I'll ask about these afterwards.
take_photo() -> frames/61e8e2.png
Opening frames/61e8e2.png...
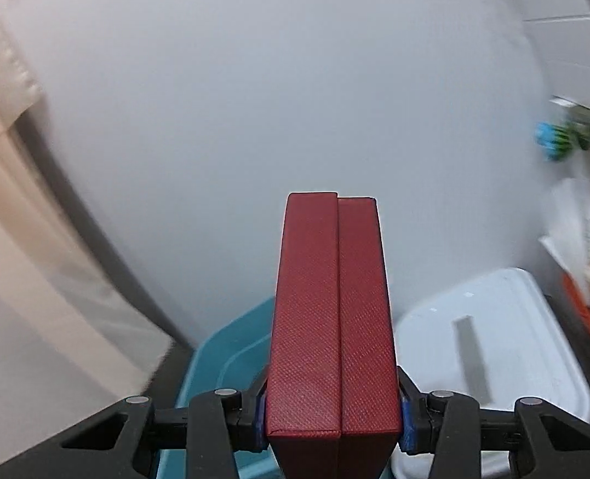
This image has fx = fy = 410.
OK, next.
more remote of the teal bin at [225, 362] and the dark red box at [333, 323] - the teal bin
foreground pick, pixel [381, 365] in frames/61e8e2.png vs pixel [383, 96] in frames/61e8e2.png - pixel [381, 365] in frames/61e8e2.png
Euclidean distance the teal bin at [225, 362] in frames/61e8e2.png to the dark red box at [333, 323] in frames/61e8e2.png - 44.0 centimeters
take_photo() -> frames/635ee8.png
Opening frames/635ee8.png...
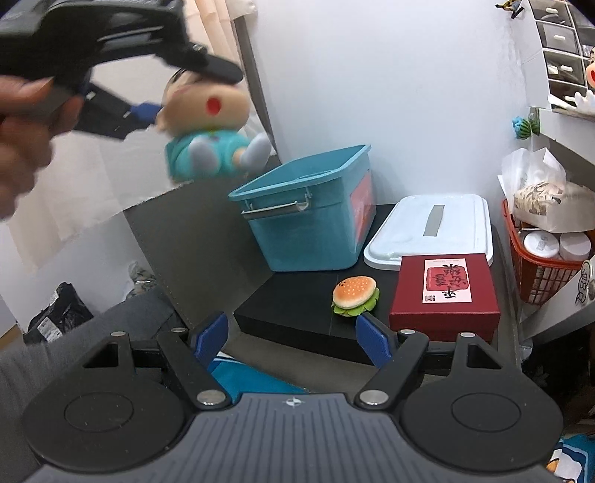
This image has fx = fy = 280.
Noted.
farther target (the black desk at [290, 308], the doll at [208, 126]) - the black desk
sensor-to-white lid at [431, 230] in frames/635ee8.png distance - 40.3 centimeters
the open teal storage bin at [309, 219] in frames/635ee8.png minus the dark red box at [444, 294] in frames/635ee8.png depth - 14.6 centimeters
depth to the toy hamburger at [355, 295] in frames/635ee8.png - 30.6 centimeters
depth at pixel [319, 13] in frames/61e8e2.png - 39.7 centimeters
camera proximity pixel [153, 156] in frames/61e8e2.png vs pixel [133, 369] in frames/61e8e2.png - pixel [133, 369] in frames/61e8e2.png
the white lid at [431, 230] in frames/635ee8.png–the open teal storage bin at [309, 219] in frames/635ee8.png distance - 20.0 centimeters
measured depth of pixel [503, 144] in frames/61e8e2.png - 41.4 centimeters
